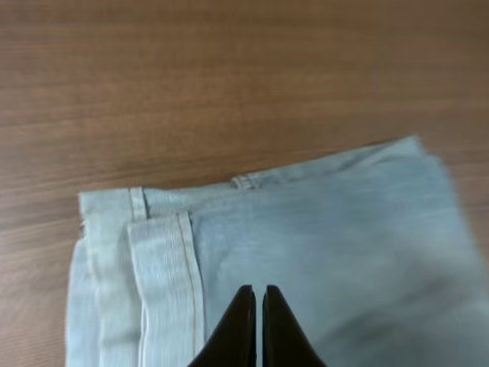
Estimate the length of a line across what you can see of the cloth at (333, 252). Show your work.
Actual size: about 31.9 cm
Opposite edges: (74, 252), (478, 252)
Apparent size = 478 - 74 = 404 px
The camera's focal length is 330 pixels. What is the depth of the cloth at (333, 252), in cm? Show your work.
Depth = focal length * actual size / apparent size = 330 * 31.9 / 404 = 26.1 cm
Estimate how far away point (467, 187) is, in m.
0.30
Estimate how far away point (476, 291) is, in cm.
28.0
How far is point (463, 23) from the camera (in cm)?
33.9
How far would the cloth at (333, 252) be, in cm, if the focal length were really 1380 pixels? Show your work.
Depth = focal length * actual size / apparent size = 1380 * 31.9 / 404 = 109.0 cm
